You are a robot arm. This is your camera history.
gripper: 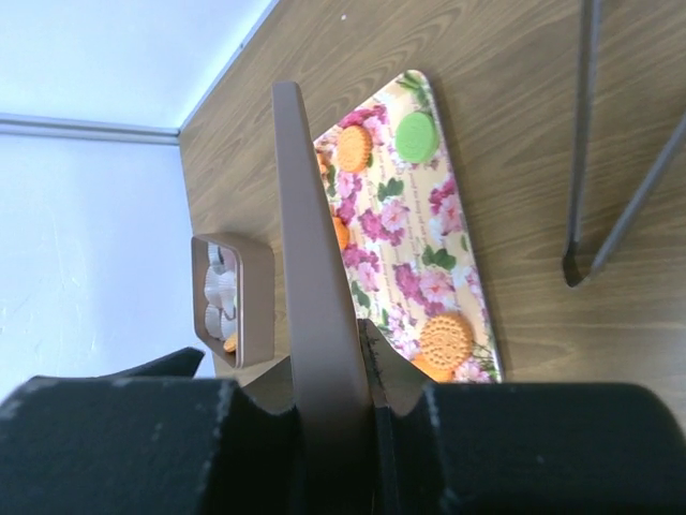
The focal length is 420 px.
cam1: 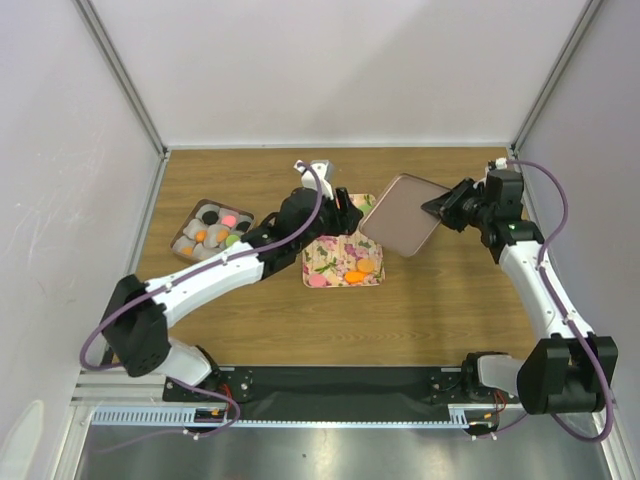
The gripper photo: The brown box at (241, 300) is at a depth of 23.2 inches.
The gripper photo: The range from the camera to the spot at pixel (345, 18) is 17.3 inches.
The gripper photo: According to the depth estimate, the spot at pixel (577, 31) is 10.6 inches from the camera.
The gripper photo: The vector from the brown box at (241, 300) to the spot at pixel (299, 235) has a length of 20.2 inches.
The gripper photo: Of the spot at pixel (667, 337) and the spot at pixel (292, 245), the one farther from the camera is the spot at pixel (667, 337).
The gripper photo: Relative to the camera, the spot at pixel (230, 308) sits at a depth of 27.4 inches.
